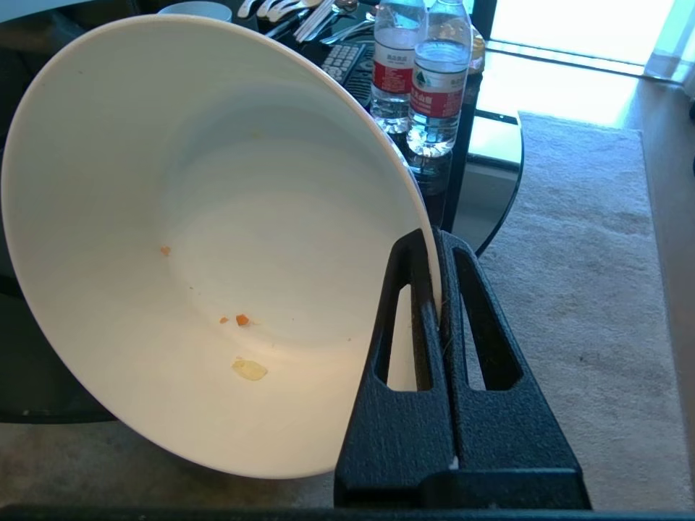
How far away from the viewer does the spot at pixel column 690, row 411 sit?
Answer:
0.818 m
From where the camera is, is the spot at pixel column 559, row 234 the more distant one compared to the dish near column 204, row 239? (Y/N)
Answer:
Y
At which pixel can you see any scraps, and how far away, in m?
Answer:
column 242, row 319, 0.188 m
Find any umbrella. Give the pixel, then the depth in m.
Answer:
I can't see the umbrella here.
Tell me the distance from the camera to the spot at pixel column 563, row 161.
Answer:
1.344 m
